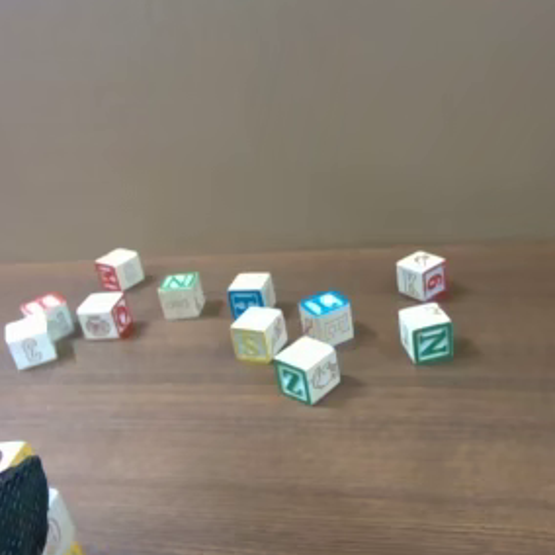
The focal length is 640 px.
Looking at the pale wooden cube seen at (256,329), how wide is it (cm)?
4.1 cm
Which of the pale wooden cube seen at (256,329) and the top cube seen at (118,268) is at the front, depth-wise?
the pale wooden cube
Give me the range from the camera to the green-faced cube seen at (178,286). (in cm)
54.5 cm
Give the 3D distance separating the pale wooden cube seen at (256,329) and the green-faced cube seen at (178,286). (in cm)
11.6 cm
